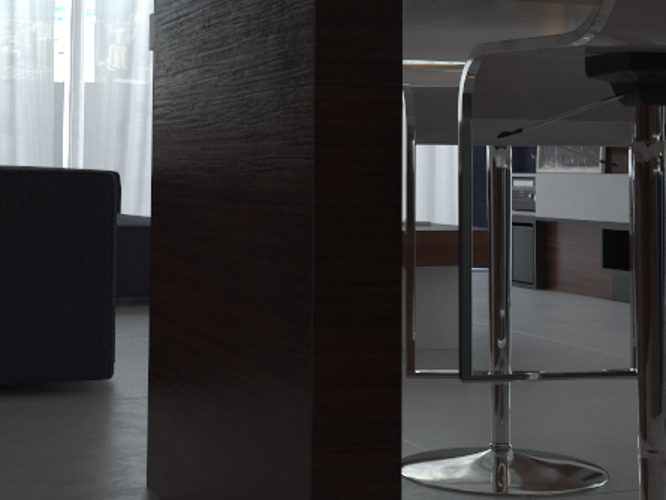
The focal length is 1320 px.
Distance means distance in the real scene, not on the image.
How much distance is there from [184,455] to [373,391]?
53cm

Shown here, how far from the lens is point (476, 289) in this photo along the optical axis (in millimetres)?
5832

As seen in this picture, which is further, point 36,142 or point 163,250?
point 36,142

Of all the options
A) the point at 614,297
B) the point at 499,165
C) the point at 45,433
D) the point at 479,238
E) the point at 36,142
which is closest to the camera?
the point at 499,165

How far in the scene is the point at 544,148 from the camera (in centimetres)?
578

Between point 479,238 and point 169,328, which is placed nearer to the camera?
point 169,328

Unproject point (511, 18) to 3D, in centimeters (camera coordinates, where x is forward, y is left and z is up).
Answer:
(169, -23, 30)

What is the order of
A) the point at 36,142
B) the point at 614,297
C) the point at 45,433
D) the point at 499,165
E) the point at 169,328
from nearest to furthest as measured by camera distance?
the point at 169,328 < the point at 499,165 < the point at 45,433 < the point at 614,297 < the point at 36,142

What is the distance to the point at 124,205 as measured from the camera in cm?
636

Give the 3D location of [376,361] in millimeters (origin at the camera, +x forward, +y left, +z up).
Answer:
(1504, -48, -122)

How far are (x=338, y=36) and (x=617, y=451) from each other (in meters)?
1.30

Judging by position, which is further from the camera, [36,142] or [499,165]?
[36,142]

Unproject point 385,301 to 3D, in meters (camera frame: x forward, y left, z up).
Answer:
(1.50, -0.06, -0.06)

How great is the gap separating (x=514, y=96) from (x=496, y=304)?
1.73 ft

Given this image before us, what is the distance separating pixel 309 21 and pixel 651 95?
48cm

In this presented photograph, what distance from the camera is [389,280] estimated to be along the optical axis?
1504mm

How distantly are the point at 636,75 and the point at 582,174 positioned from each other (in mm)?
3881

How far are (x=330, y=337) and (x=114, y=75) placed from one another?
5.03m

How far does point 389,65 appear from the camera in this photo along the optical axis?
4.89 ft

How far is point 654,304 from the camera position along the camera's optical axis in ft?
5.59

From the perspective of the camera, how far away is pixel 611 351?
153 inches

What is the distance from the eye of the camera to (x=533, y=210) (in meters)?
6.28

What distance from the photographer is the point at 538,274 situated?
585 cm
